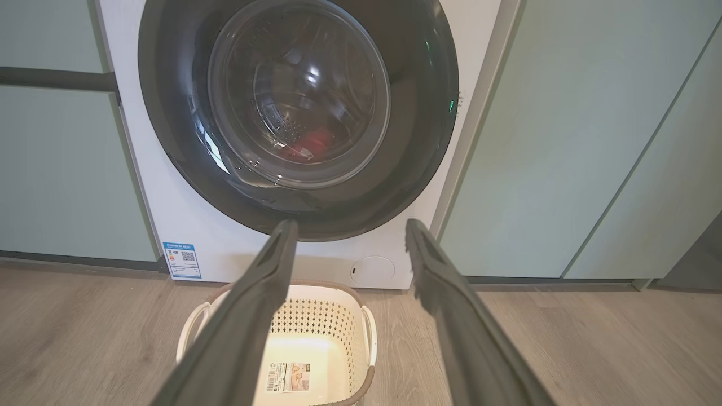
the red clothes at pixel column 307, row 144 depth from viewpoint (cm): 53
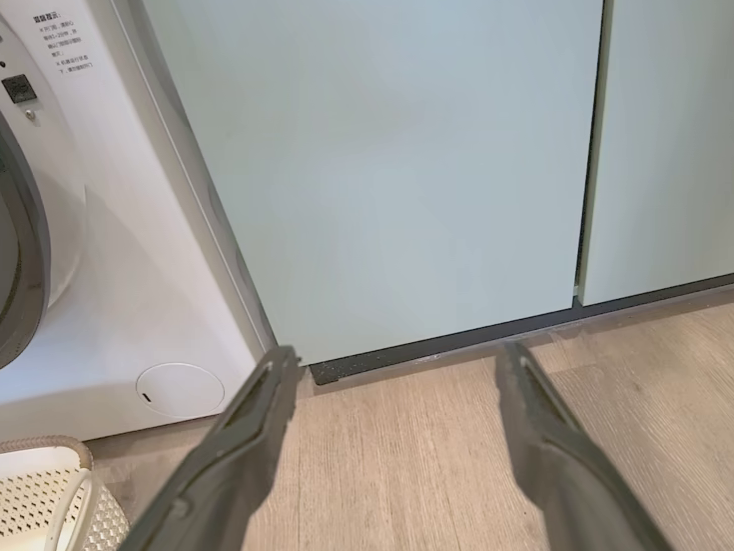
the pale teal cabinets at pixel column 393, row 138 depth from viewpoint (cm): 50
